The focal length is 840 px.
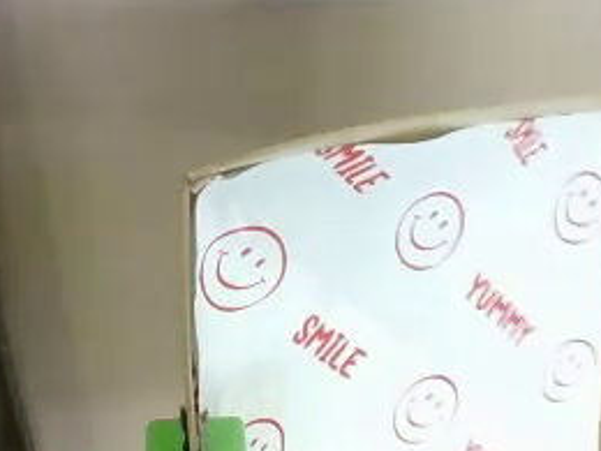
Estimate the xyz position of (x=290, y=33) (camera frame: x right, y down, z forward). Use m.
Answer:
(-0.003, -0.064, 0.276)

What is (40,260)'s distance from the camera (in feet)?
0.96

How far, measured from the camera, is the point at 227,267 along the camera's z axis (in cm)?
14.7

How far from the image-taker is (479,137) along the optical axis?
0.543 feet

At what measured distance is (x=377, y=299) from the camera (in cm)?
16.4

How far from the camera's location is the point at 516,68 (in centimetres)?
29.4

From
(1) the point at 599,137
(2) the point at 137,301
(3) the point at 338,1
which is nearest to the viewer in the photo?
(1) the point at 599,137

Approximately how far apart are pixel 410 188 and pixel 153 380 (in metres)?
0.19

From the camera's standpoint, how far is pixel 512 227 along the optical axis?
17.5 centimetres

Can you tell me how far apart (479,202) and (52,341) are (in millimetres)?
197

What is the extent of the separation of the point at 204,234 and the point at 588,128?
0.302 ft

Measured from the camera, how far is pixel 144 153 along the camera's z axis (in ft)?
0.93

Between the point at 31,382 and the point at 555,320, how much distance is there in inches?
8.28

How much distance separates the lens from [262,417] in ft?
0.53

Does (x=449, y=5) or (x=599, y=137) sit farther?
(x=449, y=5)

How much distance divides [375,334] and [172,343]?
0.537 ft

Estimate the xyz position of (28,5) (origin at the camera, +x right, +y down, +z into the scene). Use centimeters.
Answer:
(-8.8, -7.2, 25.8)

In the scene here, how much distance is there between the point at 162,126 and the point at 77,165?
3.3cm

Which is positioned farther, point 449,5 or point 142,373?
point 142,373

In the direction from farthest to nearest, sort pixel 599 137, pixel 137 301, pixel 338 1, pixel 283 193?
pixel 137 301 → pixel 338 1 → pixel 599 137 → pixel 283 193

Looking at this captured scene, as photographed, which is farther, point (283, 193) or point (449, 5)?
point (449, 5)

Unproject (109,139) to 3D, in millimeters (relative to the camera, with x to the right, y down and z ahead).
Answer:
(-65, -29, 281)

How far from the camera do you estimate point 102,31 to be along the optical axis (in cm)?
26.5
